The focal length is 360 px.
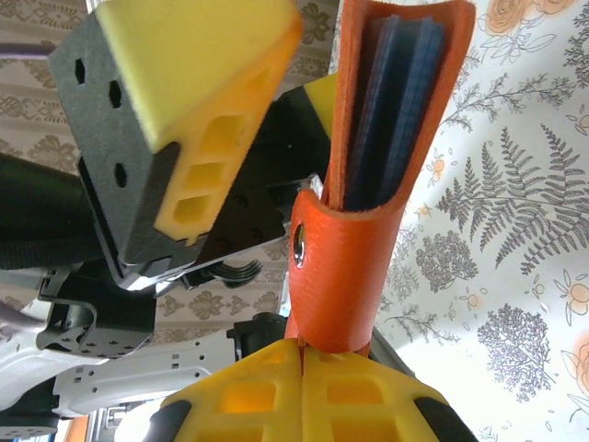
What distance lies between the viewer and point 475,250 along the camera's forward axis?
28.2cm

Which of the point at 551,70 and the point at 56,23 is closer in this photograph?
the point at 551,70

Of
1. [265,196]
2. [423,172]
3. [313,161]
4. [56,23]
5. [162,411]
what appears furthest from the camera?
[56,23]

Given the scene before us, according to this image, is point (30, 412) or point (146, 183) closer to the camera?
point (146, 183)

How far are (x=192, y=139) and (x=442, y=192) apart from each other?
29.1cm

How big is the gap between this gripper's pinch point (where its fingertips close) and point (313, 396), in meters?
0.030

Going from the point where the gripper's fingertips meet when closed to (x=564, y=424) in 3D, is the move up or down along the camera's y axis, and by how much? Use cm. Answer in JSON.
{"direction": "down", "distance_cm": 8.5}

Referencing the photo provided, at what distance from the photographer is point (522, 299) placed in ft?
0.790

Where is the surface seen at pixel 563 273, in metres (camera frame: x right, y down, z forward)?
(0.162, 0.032, 0.215)

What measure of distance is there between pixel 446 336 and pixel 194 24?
12.24 inches

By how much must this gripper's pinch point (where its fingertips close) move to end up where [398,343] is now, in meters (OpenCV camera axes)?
(0.104, 0.092, 0.277)

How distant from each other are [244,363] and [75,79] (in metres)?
0.077

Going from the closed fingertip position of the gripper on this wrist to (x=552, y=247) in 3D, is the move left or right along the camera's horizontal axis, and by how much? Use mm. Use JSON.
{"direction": "right", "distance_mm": 159}

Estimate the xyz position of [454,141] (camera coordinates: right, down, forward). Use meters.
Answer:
(0.136, -0.069, 0.310)

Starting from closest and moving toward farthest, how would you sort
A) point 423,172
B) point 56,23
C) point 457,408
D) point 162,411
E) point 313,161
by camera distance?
1. point 162,411
2. point 313,161
3. point 457,408
4. point 423,172
5. point 56,23

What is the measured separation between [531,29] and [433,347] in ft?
0.850

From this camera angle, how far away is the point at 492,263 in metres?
0.265

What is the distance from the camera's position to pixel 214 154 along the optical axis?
0.080 meters

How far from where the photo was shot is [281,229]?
0.154m

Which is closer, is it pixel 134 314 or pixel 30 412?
pixel 134 314

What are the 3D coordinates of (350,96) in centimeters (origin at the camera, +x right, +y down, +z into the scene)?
(0.9, -2.2, 6.4)

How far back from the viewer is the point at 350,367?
0.243 ft

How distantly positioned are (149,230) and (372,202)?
53 millimetres

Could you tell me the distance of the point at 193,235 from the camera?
0.101m

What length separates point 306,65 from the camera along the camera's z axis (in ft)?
2.154

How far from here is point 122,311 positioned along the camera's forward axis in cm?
21.8

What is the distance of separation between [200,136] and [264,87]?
0.017m
